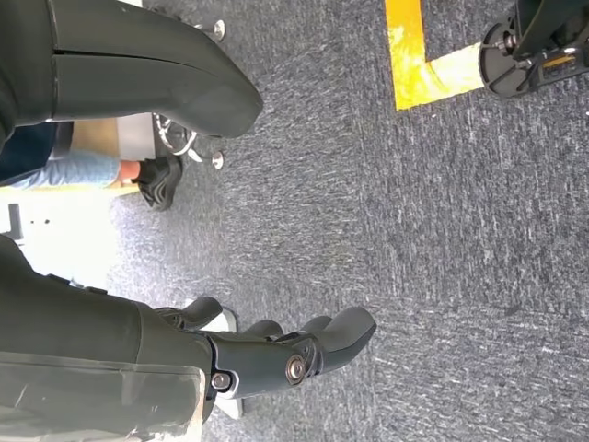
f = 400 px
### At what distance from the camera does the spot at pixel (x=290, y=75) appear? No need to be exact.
Around 90 centimetres.

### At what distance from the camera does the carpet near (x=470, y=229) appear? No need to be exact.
Around 63 centimetres.

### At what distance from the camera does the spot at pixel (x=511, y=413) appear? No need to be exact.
Around 62 centimetres.

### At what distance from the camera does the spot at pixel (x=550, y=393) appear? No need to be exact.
Around 57 centimetres.

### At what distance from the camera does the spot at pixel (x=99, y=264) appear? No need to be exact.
Around 241 centimetres.

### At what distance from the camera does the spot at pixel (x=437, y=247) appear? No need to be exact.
Around 68 centimetres.

